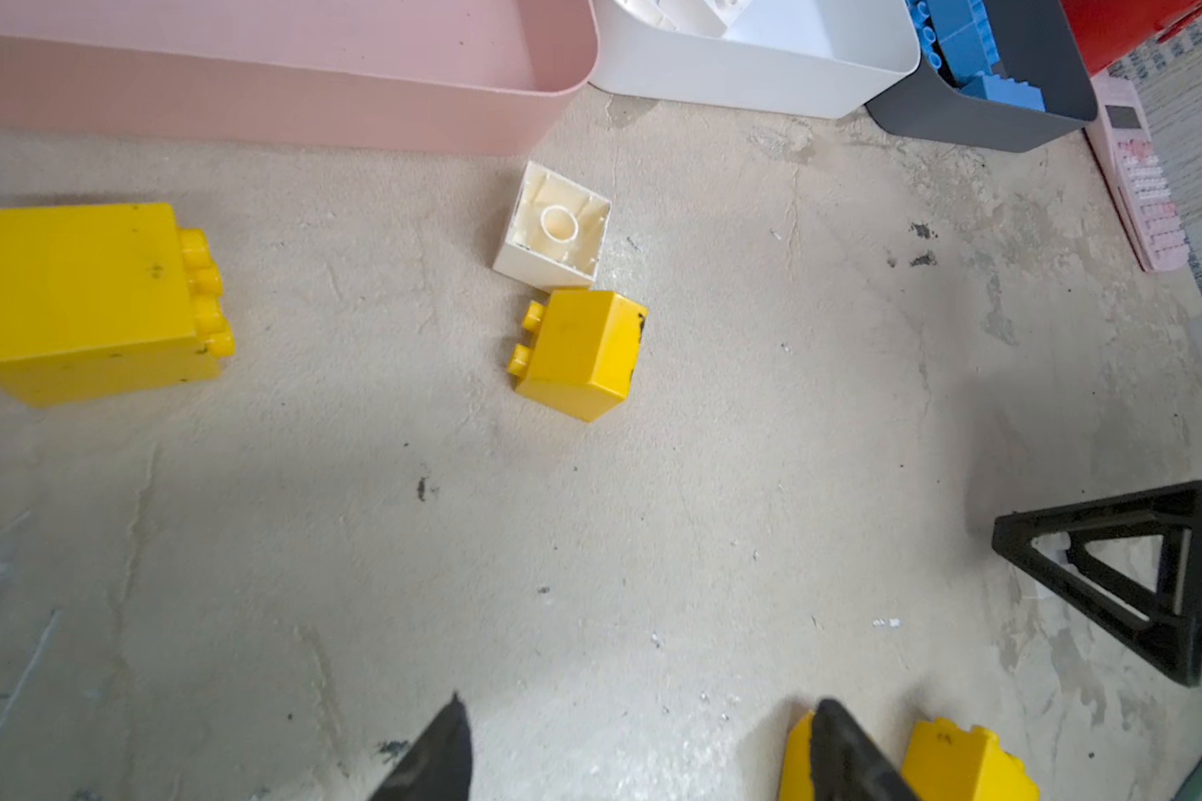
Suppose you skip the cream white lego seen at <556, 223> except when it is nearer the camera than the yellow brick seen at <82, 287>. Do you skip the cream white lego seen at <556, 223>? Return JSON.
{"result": "yes"}
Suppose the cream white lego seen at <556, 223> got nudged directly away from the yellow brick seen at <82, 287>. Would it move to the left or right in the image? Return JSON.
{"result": "right"}
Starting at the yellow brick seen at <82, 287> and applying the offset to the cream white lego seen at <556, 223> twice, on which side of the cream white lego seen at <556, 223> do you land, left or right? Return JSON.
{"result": "right"}
